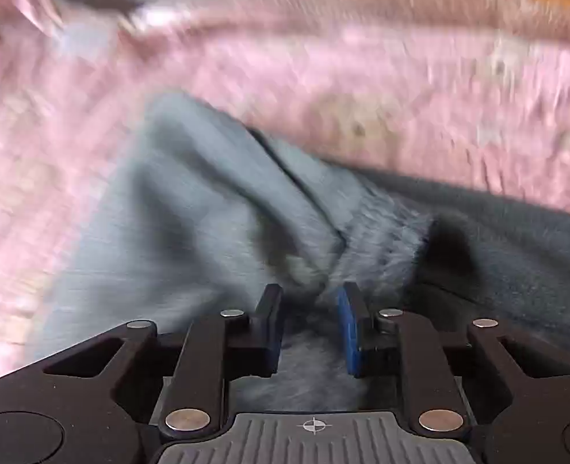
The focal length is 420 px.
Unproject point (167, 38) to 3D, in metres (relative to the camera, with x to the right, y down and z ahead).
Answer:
(-0.106, -0.169, 0.349)

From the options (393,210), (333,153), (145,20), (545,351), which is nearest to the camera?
(545,351)

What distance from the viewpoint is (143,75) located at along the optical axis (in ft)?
1.171

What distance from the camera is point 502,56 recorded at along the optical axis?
0.965ft

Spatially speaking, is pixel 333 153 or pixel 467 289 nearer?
pixel 467 289

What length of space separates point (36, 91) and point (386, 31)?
0.338 metres

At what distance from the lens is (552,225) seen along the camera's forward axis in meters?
0.207

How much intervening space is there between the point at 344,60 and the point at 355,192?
179mm

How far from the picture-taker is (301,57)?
325 mm

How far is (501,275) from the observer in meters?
0.195

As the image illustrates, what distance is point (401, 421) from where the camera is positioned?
0.061 m

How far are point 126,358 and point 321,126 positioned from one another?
23.2 centimetres

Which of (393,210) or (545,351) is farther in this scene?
(393,210)

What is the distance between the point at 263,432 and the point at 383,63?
30.6 centimetres

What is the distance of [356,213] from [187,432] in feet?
0.425

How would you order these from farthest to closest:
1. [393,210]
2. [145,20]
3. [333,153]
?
[145,20], [333,153], [393,210]

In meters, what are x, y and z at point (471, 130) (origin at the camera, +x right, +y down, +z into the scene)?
(0.124, -0.067, 0.265)

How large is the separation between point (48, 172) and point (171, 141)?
170 millimetres

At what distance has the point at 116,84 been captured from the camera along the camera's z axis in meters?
0.359

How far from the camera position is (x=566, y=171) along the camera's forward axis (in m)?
0.236

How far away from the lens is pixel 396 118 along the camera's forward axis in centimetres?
27.8

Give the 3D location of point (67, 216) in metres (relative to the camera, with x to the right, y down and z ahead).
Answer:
(-0.156, -0.010, 0.284)

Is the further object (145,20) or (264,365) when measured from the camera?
(145,20)
